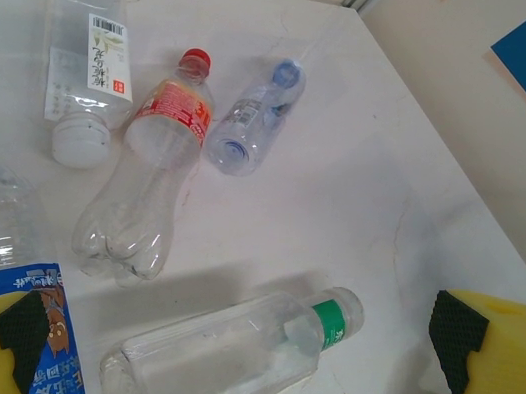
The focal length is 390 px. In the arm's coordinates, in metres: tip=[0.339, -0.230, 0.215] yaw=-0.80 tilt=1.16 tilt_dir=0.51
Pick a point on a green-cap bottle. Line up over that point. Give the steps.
Green-cap bottle: at (229, 350)
Going straight down, the gripper lands at: (82, 392)
Gap right in the image: about 0.078 m
Gap up in the image: about 0.024 m
Image right, in the arm's axes = (cos(yaw), sin(yaw)) = (cos(-0.80), sin(-0.80)) = (0.697, -0.717)
Image up, in the arm's axes = (-sin(yaw), cos(yaw)) = (0.717, 0.697)
Move = gap right * image right + gap up * image up = 0.078 * (0.697, -0.717) + 0.024 * (0.717, 0.697) = (0.072, -0.039) m
Goal = tip + move = (0.339, -0.230) + (0.072, -0.039) = (0.411, -0.269) m
Distance to move = sqrt(0.072^2 + (-0.039)^2) = 0.082 m
Lined up before moving (within 0.02 m)? 0.082 >= 0.02, so no
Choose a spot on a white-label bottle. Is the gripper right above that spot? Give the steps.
White-label bottle: at (83, 60)
Going straight down, the gripper lands at: (82, 392)
Gap right in the image: about -0.051 m
Gap up in the image: about 0.220 m
Image right, in the arm's axes = (cos(yaw), sin(yaw)) = (cos(-0.80), sin(-0.80)) = (0.697, -0.717)
Image up, in the arm's axes = (-sin(yaw), cos(yaw)) = (0.717, 0.697)
Move = gap right * image right + gap up * image up = -0.051 * (0.697, -0.717) + 0.220 * (0.717, 0.697) = (0.122, 0.190) m
Goal = tip + move = (0.339, -0.230) + (0.122, 0.190) = (0.461, -0.040) m
Distance to move = sqrt(0.122^2 + 0.190^2) = 0.226 m
Lined up (within 0.02 m)? 0.226 >= 0.02, so no
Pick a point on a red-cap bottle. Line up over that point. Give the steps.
Red-cap bottle: at (145, 185)
Going straight down, the gripper lands at: (82, 392)
Gap right in the image: about 0.011 m
Gap up in the image: about 0.122 m
Image right, in the arm's axes = (cos(yaw), sin(yaw)) = (cos(-0.80), sin(-0.80)) = (0.697, -0.717)
Image up, in the arm's axes = (-sin(yaw), cos(yaw)) = (0.717, 0.697)
Move = gap right * image right + gap up * image up = 0.011 * (0.697, -0.717) + 0.122 * (0.717, 0.697) = (0.095, 0.077) m
Goal = tip + move = (0.339, -0.230) + (0.095, 0.077) = (0.434, -0.153) m
Distance to move = sqrt(0.095^2 + 0.077^2) = 0.122 m
Lined up before moving (within 0.02 m)? 0.122 >= 0.02, so no
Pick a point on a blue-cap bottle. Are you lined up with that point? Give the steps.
Blue-cap bottle: at (254, 120)
Going straight down, the gripper lands at: (82, 392)
Gap right in the image: about 0.101 m
Gap up in the image: about 0.221 m
Image right, in the arm's axes = (cos(yaw), sin(yaw)) = (cos(-0.80), sin(-0.80)) = (0.697, -0.717)
Image up, in the arm's axes = (-sin(yaw), cos(yaw)) = (0.717, 0.697)
Move = gap right * image right + gap up * image up = 0.101 * (0.697, -0.717) + 0.221 * (0.717, 0.697) = (0.229, 0.082) m
Goal = tip + move = (0.339, -0.230) + (0.229, 0.082) = (0.568, -0.148) m
Distance to move = sqrt(0.229^2 + 0.082^2) = 0.243 m
Lined up (within 0.02 m)? 0.243 >= 0.02, so no
